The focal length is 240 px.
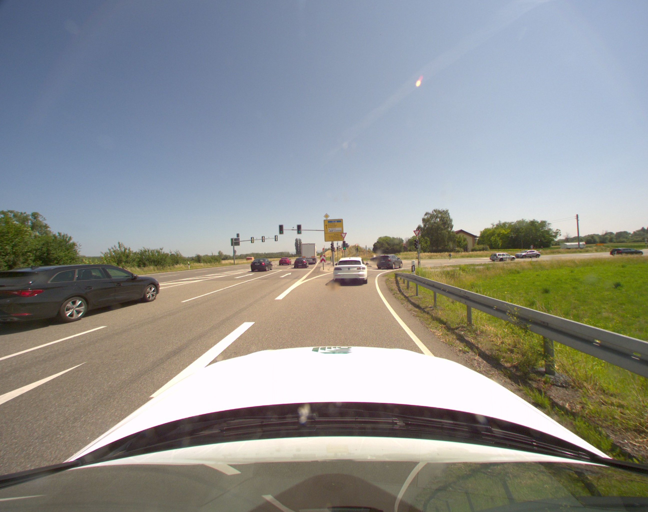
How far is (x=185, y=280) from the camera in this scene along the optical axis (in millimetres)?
17524

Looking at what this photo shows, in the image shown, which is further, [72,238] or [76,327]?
[72,238]

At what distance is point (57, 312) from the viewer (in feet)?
19.2

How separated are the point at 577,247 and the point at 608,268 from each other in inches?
2383

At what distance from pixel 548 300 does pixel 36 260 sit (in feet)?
114

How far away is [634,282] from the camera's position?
63.4ft

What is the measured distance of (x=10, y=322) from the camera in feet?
16.1

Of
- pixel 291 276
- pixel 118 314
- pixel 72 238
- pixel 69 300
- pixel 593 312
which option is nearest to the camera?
pixel 69 300

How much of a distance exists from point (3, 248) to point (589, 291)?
4019 cm

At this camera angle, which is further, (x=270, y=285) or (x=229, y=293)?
(x=270, y=285)

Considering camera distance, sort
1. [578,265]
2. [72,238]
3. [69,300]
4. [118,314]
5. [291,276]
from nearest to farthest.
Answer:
[69,300] < [118,314] < [291,276] < [72,238] < [578,265]

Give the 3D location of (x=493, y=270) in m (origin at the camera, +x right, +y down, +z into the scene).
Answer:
(19.52, 1.84, 28.72)

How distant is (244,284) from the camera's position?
13823mm

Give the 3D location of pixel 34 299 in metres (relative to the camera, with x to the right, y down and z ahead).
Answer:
(-6.40, 0.96, 5.27)

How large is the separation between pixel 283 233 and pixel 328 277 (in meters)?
17.9

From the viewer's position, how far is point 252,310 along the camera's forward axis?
6.99 m

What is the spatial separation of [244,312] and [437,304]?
18.3 ft

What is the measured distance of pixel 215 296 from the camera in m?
9.79

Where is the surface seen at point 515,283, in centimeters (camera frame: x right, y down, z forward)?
(1670, 259, 2171)

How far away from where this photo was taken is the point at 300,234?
33507 millimetres

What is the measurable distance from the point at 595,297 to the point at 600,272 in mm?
16260

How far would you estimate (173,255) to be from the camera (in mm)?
38035

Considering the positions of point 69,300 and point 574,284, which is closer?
point 69,300
